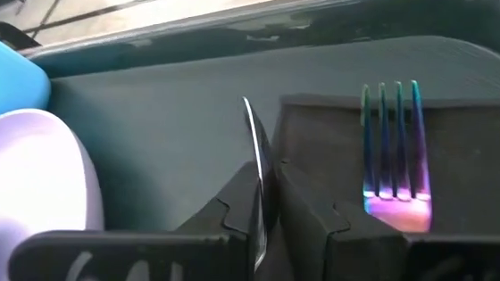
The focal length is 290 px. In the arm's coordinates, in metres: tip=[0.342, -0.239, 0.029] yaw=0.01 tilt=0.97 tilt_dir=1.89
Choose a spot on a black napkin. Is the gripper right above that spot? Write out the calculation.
Black napkin: at (470, 164)
Spot straight below the gripper: (291, 196)
Gap right in the image ≈ 0.072 m
Gap up in the image ≈ 0.003 m
Image right, in the arm's axes = (cos(yaw), sin(yaw)) = (cos(0.01), sin(0.01)) = (1.000, 0.010)
Image up, in the arm's axes = (-sin(yaw), cos(yaw)) = (-0.010, 1.000)
Move = gap right × image right + gap up × image up = 0.072 × (1.000, 0.010) + 0.003 × (-0.010, 1.000) = (0.072, 0.004) m
Target = tip + move = (0.342, -0.239) + (0.072, 0.004) = (0.414, -0.235) m
Length of the move = √(0.072² + 0.004²) = 0.072 m
Lined up (within 0.02 m)? 0.072 ≥ 0.02, so no
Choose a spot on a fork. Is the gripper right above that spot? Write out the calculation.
Fork: at (390, 152)
Spot straight below the gripper: (291, 196)
Gap right in the image ≈ 0.046 m
Gap up in the image ≈ 0.014 m
Image right, in the arm's axes = (cos(yaw), sin(yaw)) = (cos(0.01), sin(0.01)) = (1.000, 0.010)
Image up, in the arm's axes = (-sin(yaw), cos(yaw)) = (-0.010, 1.000)
Move = gap right × image right + gap up × image up = 0.046 × (1.000, 0.010) + 0.014 × (-0.010, 1.000) = (0.046, 0.014) m
Target = tip + move = (0.342, -0.239) + (0.046, 0.014) = (0.388, -0.225) m
Length of the move = √(0.046² + 0.014²) = 0.048 m
Lined up (within 0.02 m)? 0.048 ≥ 0.02, so no
